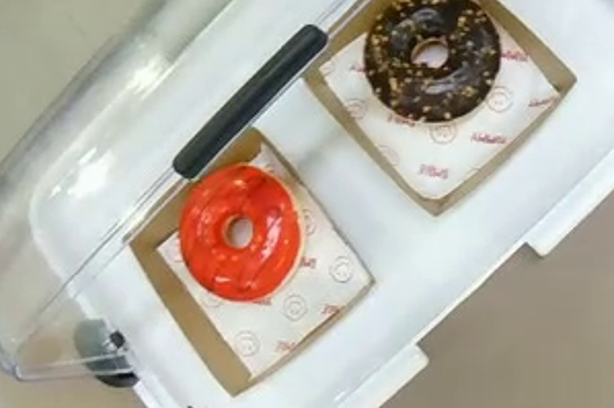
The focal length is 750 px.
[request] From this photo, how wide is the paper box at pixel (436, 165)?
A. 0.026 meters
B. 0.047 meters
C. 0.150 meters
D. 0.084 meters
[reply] C
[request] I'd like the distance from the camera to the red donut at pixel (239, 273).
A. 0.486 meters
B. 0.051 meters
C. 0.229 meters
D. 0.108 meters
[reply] A
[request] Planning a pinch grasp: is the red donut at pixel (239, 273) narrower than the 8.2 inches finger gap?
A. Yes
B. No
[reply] A
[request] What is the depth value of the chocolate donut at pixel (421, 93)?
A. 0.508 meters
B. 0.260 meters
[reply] A
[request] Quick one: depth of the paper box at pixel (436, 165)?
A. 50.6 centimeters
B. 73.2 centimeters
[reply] A
